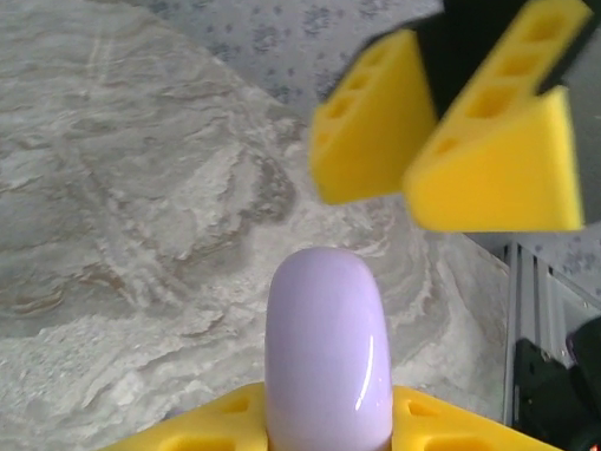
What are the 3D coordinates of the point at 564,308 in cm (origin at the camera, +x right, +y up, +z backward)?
(36.8, -11.6, -62.0)

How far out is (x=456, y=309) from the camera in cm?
51.0

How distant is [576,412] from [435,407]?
414 millimetres

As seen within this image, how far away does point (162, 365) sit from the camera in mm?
317

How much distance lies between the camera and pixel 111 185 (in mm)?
409

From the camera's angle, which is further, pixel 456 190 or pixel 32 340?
pixel 32 340

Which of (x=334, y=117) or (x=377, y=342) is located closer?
(x=377, y=342)

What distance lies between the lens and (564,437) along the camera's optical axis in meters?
0.40

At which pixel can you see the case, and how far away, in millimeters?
(328, 381), 65 millimeters

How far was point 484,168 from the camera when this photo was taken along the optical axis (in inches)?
3.95

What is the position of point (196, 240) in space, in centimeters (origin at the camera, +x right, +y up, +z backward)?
(-9.0, -1.3, -41.0)

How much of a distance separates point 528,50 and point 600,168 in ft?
0.10

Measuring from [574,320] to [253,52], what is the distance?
60.7 cm

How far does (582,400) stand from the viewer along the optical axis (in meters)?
0.39

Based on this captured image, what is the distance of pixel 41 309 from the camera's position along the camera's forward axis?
0.31m

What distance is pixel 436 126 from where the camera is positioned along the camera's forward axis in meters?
0.17

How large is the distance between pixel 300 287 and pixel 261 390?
0.02 metres

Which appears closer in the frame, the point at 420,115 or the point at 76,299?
the point at 420,115
